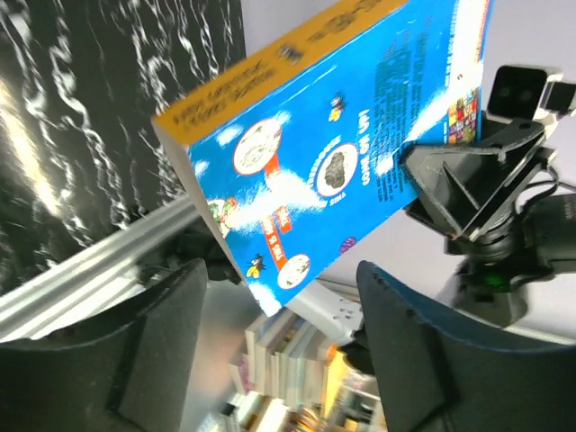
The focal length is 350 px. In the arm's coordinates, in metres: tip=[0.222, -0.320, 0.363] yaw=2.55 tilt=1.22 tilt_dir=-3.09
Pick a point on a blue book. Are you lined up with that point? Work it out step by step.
Blue book: pixel (284, 148)
Where the gripper would land if it went straight down: (224, 253)
Error right in the image ≈ 0.014 m
Error up in the image ≈ 0.048 m
Image right, in the arm's axes = (cos(yaw), sin(yaw)) = (cos(2.55), sin(2.55)) = (-0.830, 0.558)
Image up, in the arm's axes = (-sin(yaw), cos(yaw)) = (-0.558, -0.830)
Move = error right * image right + error up * image up = 0.014 * (-0.830, 0.558) + 0.048 * (-0.558, -0.830) = (-0.038, -0.032) m
New position = tip + move = (0.222, -0.320) + (-0.038, -0.032) = (0.184, -0.352) m
Distance to move = sqrt((-0.038)^2 + (-0.032)^2) = 0.050 m
Lined up (within 0.02 m)? 0.050 >= 0.02, so no
